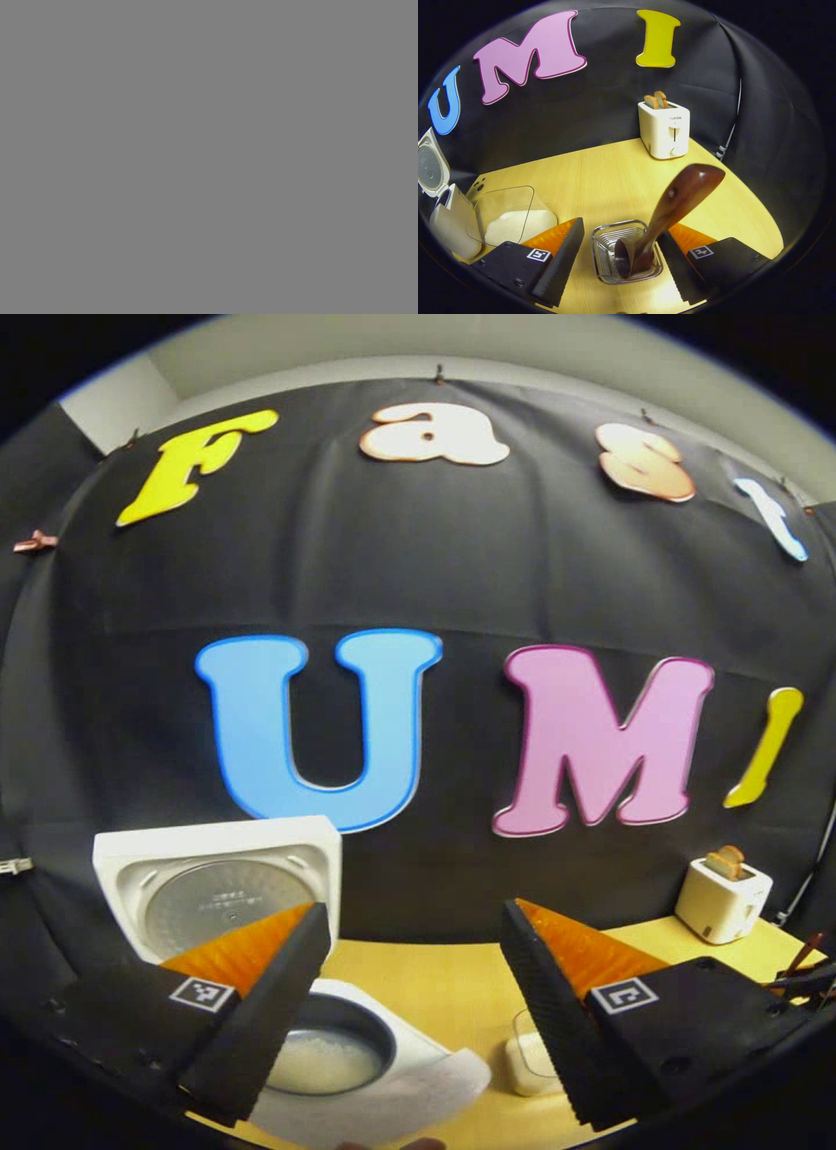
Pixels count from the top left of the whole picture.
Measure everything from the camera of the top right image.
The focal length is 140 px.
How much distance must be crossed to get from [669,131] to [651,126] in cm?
5.3

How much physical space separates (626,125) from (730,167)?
1.722 ft

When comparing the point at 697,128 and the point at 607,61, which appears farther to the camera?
the point at 697,128

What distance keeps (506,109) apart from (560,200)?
382 mm

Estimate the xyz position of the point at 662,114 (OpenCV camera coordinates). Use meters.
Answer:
(0.095, -0.128, 0.345)

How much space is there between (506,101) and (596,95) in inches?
12.00

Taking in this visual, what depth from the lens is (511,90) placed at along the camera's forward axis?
26.5 cm

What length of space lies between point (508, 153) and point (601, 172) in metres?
0.43

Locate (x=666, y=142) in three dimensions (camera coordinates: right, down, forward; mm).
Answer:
(112, -47, 382)

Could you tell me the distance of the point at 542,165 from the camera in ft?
1.57

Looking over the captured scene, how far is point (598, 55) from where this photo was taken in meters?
0.30

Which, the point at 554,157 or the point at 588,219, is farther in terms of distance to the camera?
the point at 554,157

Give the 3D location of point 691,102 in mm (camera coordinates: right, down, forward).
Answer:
(261, -241, 477)

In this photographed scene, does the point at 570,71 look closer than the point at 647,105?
Yes

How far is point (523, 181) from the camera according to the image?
402mm

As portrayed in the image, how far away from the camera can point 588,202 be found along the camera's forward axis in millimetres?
313

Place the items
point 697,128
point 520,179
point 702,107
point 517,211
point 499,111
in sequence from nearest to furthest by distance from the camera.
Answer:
point 517,211
point 499,111
point 520,179
point 702,107
point 697,128

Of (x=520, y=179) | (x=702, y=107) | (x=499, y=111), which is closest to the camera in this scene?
(x=499, y=111)

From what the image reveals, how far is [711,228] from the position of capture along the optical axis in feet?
0.70

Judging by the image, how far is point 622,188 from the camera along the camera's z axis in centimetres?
34.5

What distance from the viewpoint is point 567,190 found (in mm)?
356

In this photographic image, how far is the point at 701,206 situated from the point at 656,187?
126mm

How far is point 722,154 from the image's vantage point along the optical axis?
574 millimetres
